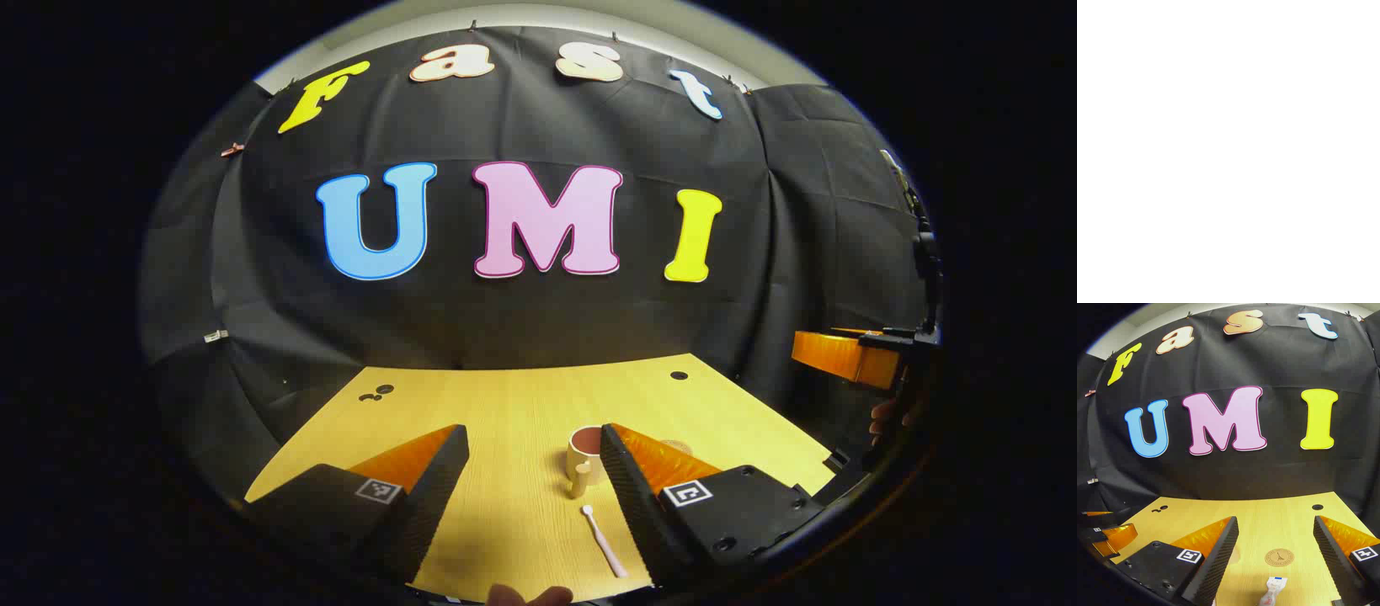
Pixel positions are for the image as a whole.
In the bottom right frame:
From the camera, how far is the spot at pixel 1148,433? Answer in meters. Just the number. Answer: 0.769
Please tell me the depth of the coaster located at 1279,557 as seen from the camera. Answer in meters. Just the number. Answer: 0.327
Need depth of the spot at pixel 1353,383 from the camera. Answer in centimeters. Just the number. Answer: 44.4
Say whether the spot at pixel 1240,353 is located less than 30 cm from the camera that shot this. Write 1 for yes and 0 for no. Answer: 0
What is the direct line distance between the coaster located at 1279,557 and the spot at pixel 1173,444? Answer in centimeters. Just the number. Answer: 71.9
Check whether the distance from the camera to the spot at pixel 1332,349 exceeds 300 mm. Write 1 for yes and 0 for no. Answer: 1
